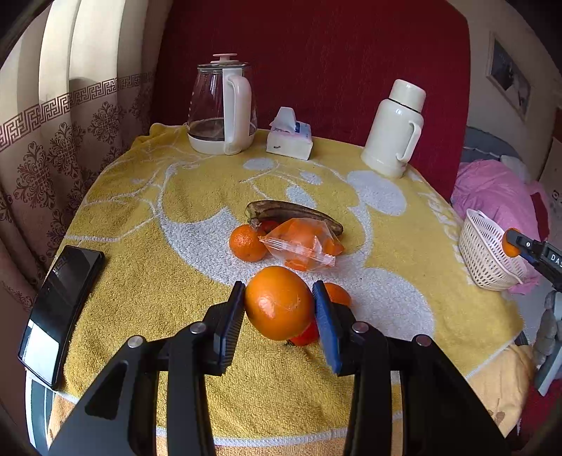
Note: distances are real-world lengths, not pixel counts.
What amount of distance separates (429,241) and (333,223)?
0.200m

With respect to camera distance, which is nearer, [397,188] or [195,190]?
[195,190]

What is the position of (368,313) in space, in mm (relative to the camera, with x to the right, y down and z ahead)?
(93, 85, 199)

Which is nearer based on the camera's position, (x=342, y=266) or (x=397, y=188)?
(x=342, y=266)

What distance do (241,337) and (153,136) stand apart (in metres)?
0.436

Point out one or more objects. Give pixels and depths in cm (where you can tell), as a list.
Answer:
- bagged fruit (302, 243): 19.2 cm
- worktop (139, 281): 18.1 cm
- dark banana (291, 212)
- orange (279, 302): 10.1 cm

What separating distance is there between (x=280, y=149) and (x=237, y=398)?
0.421 m

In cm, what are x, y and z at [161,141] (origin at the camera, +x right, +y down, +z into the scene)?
(-24.6, -18.9, 37.7)

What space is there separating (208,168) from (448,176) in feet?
4.383

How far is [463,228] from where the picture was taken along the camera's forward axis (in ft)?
0.990

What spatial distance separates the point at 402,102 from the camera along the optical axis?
0.366 meters

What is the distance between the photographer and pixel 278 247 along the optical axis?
197 mm

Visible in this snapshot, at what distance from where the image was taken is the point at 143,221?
23.5 cm

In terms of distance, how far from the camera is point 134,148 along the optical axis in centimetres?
33.0

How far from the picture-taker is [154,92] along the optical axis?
0.751m

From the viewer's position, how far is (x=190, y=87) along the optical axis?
30.11 inches

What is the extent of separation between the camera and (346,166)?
449 mm

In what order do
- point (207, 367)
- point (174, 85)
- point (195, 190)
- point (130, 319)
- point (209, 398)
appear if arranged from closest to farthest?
point (207, 367), point (209, 398), point (130, 319), point (195, 190), point (174, 85)
